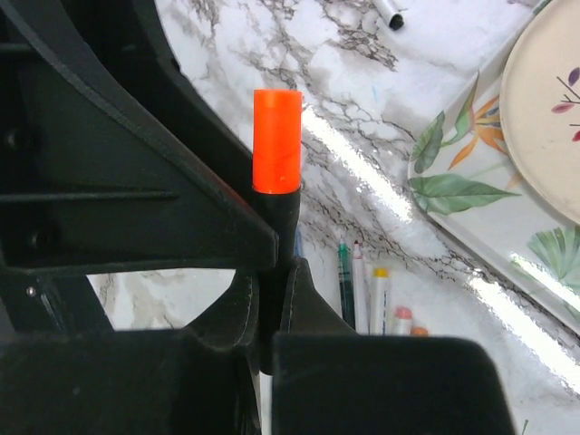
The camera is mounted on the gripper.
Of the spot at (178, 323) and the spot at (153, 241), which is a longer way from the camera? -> the spot at (178, 323)
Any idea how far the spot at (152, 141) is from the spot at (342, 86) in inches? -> 10.2 inches
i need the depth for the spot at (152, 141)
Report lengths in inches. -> 3.8 inches
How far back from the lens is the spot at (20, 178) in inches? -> 4.0 inches
